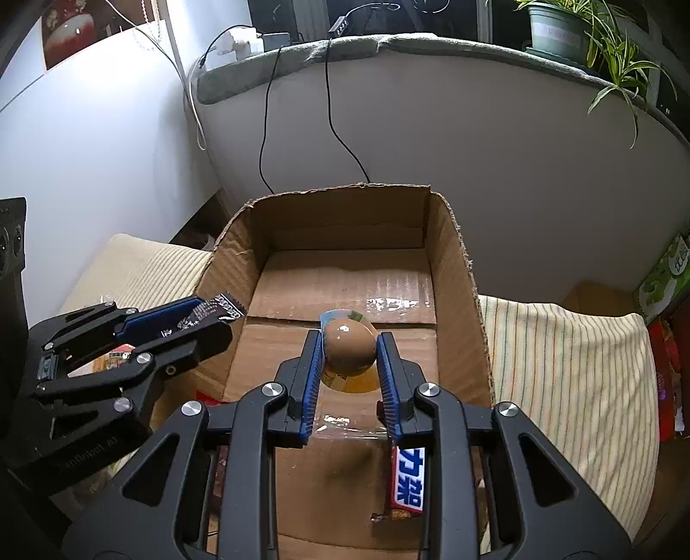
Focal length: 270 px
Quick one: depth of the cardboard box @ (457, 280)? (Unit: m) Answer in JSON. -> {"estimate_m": 0.154}
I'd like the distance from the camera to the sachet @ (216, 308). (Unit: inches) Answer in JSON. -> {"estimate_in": 5.2}
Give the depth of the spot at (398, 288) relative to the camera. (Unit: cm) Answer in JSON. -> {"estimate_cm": 21.0}
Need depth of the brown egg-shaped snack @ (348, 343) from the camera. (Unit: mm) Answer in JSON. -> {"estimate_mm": 114}
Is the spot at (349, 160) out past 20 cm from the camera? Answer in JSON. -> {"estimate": true}
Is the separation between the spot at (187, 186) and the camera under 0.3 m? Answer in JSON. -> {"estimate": false}
